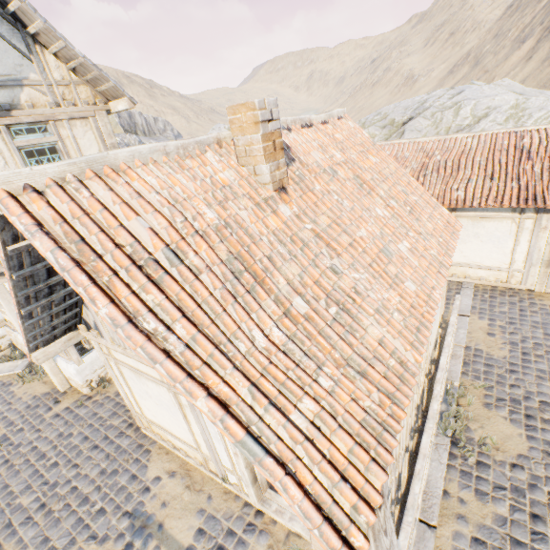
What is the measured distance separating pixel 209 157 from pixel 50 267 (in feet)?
8.21

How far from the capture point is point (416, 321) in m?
4.40

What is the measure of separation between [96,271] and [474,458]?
6.91 m

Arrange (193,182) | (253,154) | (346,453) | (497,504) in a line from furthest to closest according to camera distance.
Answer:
(497,504)
(253,154)
(193,182)
(346,453)

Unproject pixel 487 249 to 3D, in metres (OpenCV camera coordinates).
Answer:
(6.97, -0.85, 9.75)

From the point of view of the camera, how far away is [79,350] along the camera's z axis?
888 cm

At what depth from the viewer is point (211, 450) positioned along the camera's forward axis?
548 centimetres

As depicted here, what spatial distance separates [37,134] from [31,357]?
17.1 feet

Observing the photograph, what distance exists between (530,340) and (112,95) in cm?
1283

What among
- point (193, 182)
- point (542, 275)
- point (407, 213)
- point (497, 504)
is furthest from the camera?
point (542, 275)

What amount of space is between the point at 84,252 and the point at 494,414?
7.82 metres

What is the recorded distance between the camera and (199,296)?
118 inches

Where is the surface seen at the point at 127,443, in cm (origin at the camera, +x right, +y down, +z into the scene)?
(-343, 393, 721)

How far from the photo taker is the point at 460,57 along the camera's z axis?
6048 centimetres

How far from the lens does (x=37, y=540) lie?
18.8ft

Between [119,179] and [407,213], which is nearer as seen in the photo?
[119,179]

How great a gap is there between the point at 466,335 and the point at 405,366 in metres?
5.80

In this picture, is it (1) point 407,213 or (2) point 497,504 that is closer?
(2) point 497,504

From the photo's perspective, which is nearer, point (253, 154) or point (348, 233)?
point (253, 154)

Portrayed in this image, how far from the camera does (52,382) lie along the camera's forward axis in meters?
9.65

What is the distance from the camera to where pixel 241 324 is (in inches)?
120

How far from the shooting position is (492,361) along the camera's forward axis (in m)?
7.41

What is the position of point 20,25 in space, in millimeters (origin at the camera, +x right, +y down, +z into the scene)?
(-5555, -5469, 6894)
